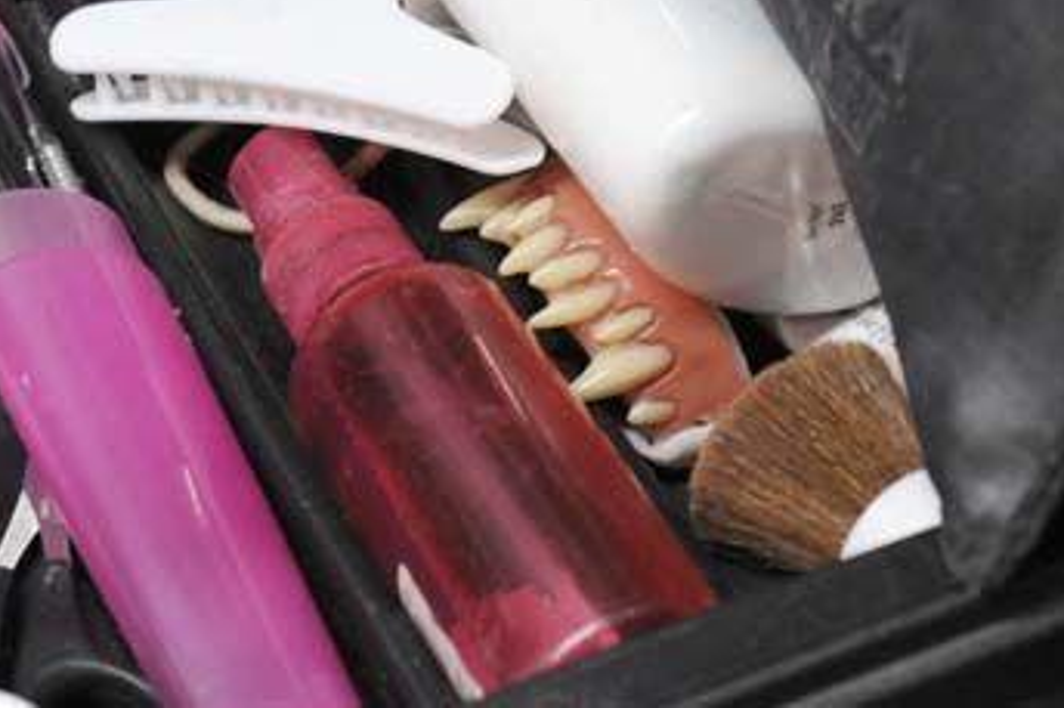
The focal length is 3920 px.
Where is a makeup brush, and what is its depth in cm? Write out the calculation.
Position in the image: (815, 462)
Opposite edges: (694, 527), (907, 415)
Span in the image = sqrt((907 - 694)**2 + (527 - 415)**2) = 241 px
Actual span ~ 3.6 cm
Distance from the camera = focal length * actual span / span in the image = 3920 * 3.6 / 241 = 58.6 cm
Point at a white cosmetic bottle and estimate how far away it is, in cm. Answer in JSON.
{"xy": [644, 60], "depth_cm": 60.3}
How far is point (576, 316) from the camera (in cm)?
61.5
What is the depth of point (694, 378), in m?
0.610
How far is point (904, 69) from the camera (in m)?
0.550
